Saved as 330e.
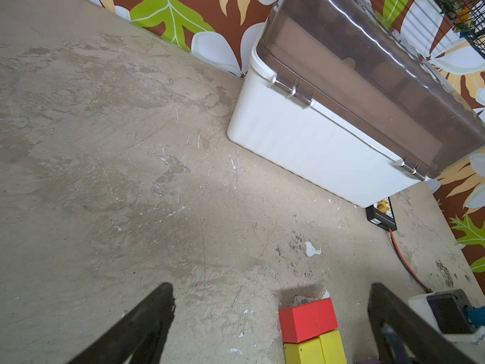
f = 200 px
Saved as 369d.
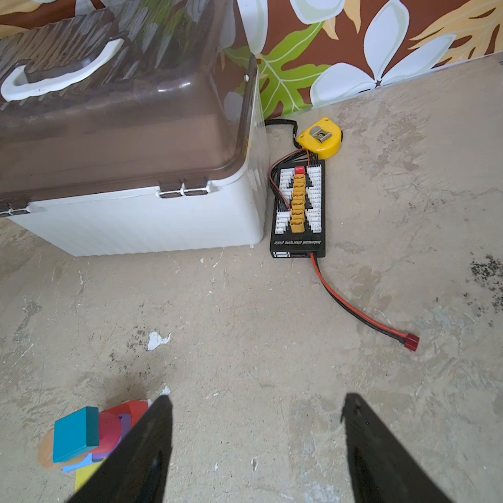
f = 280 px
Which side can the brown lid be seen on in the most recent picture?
Left
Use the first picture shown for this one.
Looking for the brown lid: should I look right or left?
Right
